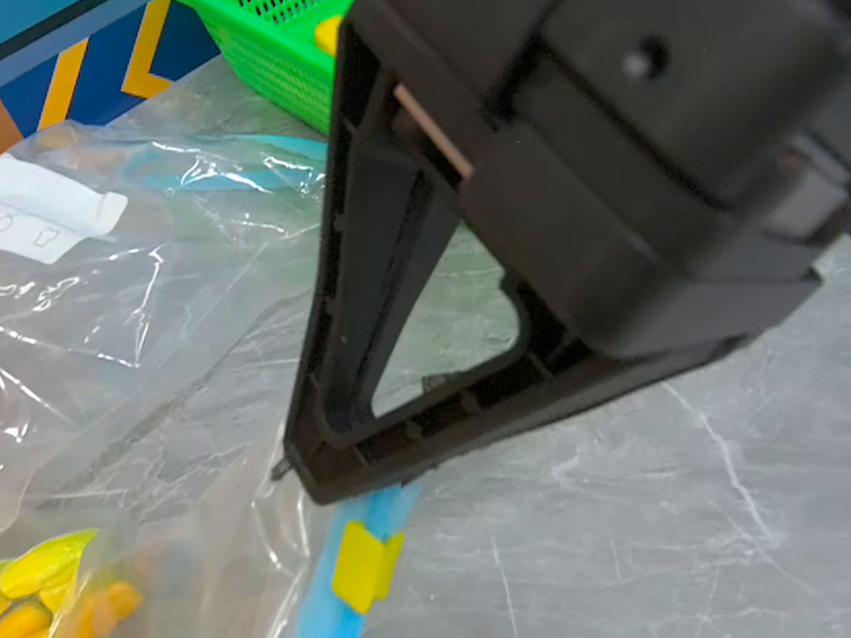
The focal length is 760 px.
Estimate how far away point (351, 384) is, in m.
0.14
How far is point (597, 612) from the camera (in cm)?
25.9
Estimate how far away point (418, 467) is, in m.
0.13
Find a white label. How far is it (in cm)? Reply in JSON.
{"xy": [17, 205], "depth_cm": 41.0}
